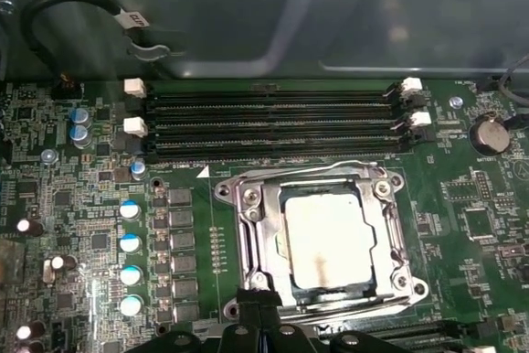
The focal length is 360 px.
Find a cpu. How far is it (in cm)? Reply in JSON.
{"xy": [326, 240], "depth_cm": 17.5}
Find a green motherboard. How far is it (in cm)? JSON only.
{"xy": [54, 217], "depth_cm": 16.6}
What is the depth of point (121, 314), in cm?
15.8
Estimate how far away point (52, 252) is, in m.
0.162
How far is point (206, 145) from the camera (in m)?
0.186
